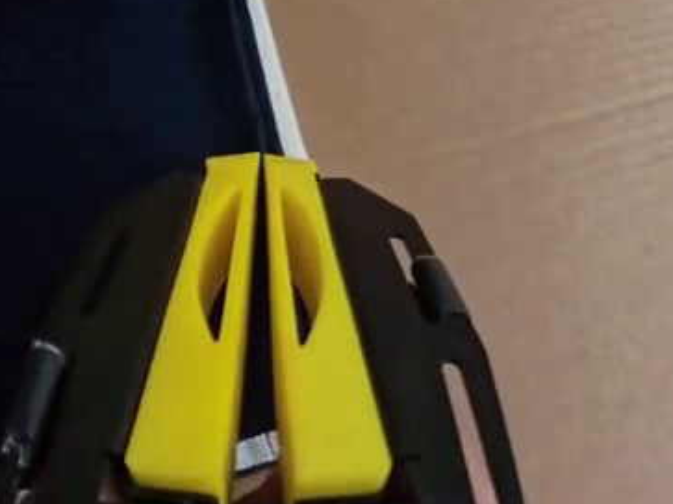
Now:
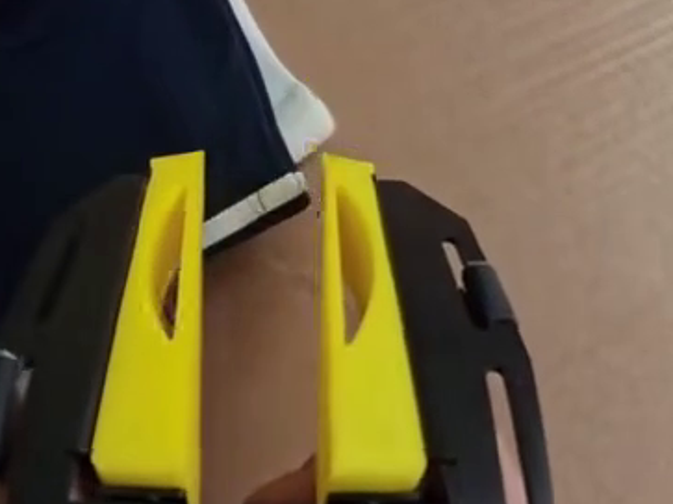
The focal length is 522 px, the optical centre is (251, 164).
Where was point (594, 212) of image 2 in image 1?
[639, 462]
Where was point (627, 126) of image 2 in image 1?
out of view
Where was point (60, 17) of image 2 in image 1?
[59, 52]
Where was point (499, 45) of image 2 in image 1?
[587, 229]
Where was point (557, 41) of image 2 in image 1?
[648, 237]
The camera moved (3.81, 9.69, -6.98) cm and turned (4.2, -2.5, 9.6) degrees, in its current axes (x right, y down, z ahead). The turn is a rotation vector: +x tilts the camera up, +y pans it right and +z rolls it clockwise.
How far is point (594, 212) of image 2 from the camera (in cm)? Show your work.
Match in image 1: (639, 462)
Lens distortion: too large to triangulate
Estimated depth: about 23.7 cm
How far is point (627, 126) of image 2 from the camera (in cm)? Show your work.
Match in image 1: out of view, so can't triangulate
Estimated depth: about 25.2 cm
